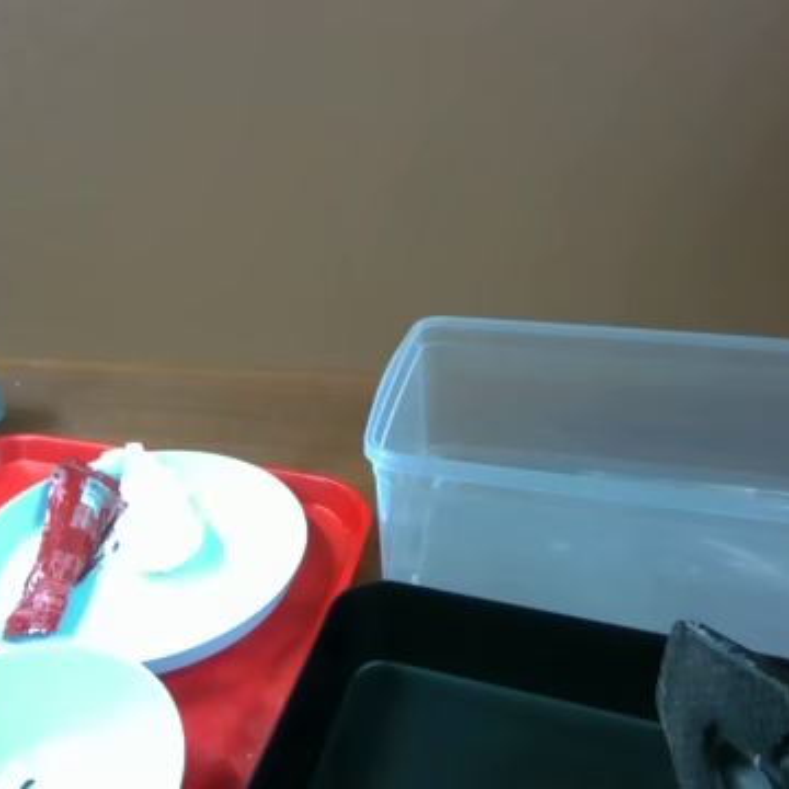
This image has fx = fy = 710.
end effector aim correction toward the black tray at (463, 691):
2.5 inches to the right; 7.1 inches down
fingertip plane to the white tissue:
10.6 inches
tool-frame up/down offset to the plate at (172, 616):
7.1 inches down
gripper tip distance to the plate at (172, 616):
11.2 inches
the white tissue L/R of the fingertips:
left
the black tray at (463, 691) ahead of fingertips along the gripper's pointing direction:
6.3 inches
